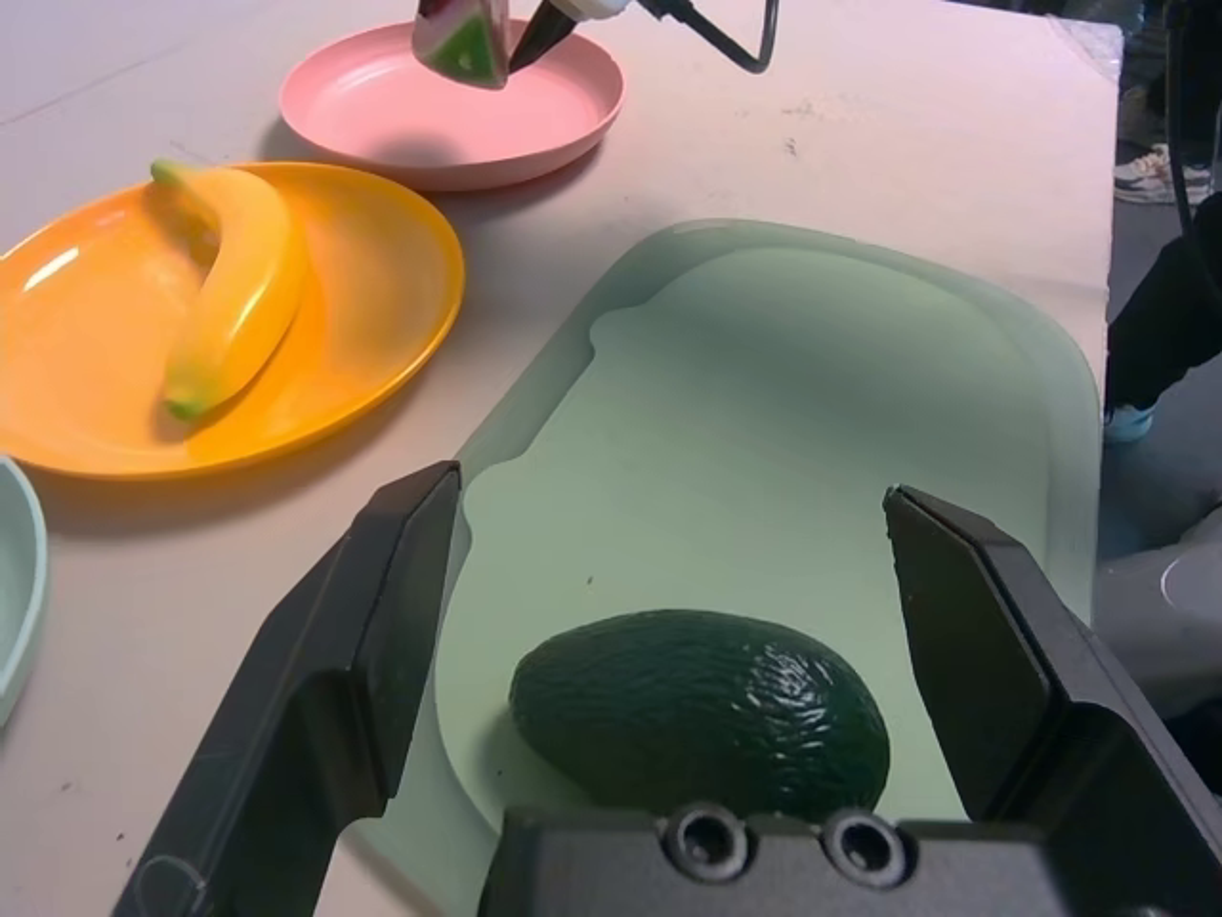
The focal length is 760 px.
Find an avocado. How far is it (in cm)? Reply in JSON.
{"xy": [663, 711], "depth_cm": 16.5}
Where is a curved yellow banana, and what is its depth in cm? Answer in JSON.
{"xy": [252, 291], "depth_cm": 30.6}
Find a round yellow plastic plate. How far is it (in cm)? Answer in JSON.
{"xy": [100, 287], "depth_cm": 34.0}
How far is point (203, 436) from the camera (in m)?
0.287
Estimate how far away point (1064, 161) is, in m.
0.447
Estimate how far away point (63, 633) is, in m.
0.244
